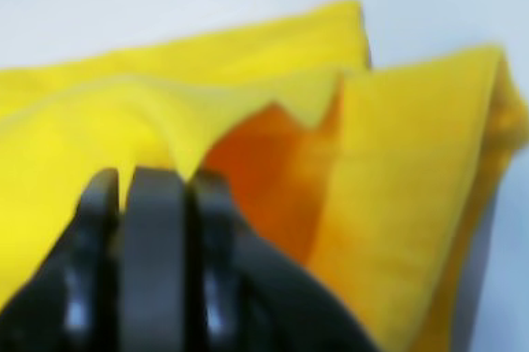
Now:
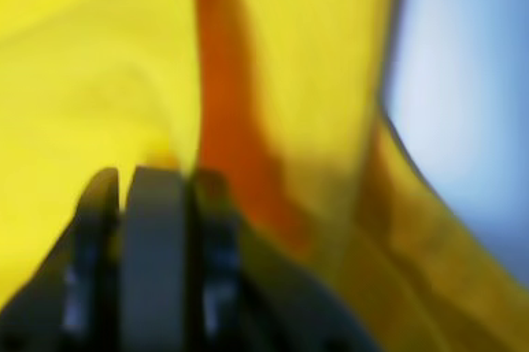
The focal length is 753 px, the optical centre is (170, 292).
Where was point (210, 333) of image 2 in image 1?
on the gripper
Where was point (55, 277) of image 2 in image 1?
on the gripper
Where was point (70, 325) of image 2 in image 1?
on the gripper
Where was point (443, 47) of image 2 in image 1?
out of view
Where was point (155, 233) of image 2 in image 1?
on the gripper
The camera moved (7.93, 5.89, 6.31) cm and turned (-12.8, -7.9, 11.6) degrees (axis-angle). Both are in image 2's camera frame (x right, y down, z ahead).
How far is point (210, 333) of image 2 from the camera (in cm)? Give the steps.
In image 1: it moves with the camera, so can't triangulate
Estimated depth ~ 9.0 cm
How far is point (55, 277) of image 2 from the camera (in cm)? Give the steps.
In image 1: it moves with the camera, so can't triangulate
Estimated depth ~ 9.4 cm
